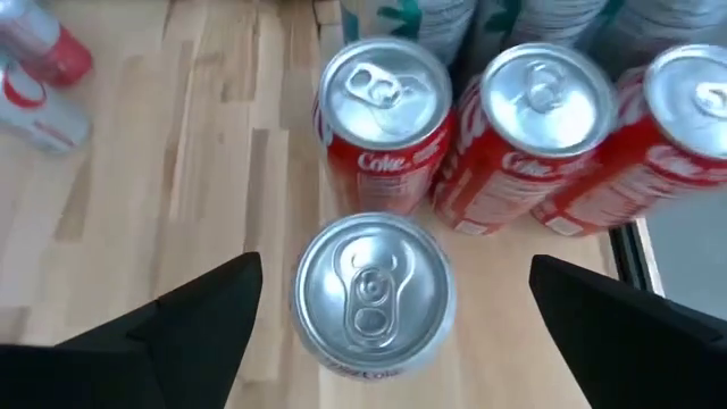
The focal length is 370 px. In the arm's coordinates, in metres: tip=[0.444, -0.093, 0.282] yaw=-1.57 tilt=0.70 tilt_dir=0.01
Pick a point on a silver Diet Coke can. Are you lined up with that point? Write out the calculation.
Silver Diet Coke can: at (374, 294)
Where the gripper would land if lowered vertically: (400, 278)
Error right in the picture ≈ -0.009 m
Error up in the picture ≈ -0.006 m
Picture right, in the arm's axes = (cos(yaw), sin(yaw)) = (cos(-1.57), sin(-1.57)) = (0.001, -1.000)
Picture up, in the arm's axes = (-sin(yaw), cos(yaw)) = (1.000, 0.001)
Move = error right * picture right + error up * picture up = -0.009 * (0.001, -1.000) + (-0.006) * (1.000, 0.001) = (-0.006, 0.009) m
New position = tip + move = (0.444, -0.093) + (-0.006, 0.009) = (0.438, -0.084) m
Length of the move = sqrt((-0.006)^2 + 0.009^2) = 0.011 m
Lined up (within 0.02 m)? 0.011 < 0.02, so yes
